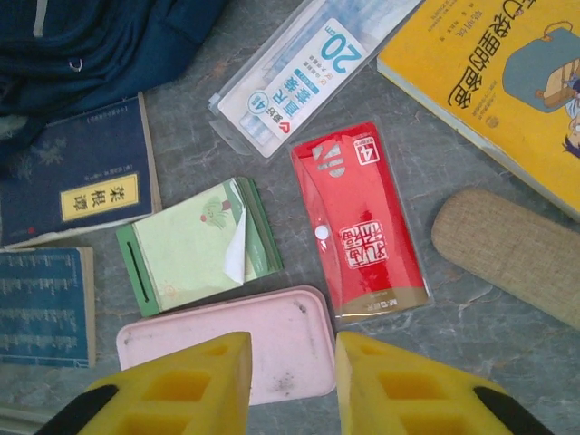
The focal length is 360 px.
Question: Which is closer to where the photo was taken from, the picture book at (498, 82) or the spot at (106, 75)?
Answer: The picture book at (498, 82)

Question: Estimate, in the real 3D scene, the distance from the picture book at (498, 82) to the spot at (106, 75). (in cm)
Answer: Around 34.0 cm

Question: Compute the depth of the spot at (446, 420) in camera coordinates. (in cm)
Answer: Around 5.8 cm

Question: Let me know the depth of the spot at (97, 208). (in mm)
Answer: Around 357 mm

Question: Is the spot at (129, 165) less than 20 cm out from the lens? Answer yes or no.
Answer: No

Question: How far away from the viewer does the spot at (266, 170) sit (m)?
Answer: Around 0.332 m

